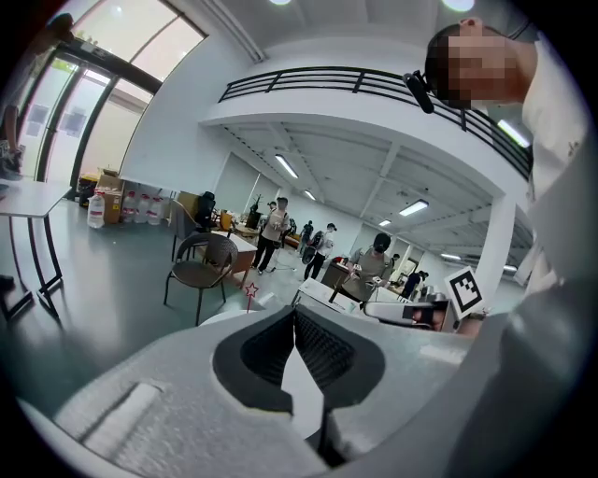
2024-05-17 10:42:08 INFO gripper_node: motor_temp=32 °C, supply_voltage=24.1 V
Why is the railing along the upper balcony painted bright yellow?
It isn't yellow; the railing is black.

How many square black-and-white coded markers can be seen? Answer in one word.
One

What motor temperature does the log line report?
32 °C

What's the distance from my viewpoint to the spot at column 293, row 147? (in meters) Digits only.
2.86

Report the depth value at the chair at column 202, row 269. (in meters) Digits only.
1.13

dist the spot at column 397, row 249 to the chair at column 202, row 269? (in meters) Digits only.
5.47

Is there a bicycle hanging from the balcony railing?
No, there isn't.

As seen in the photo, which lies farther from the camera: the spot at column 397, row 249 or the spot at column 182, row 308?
spot at column 397, row 249

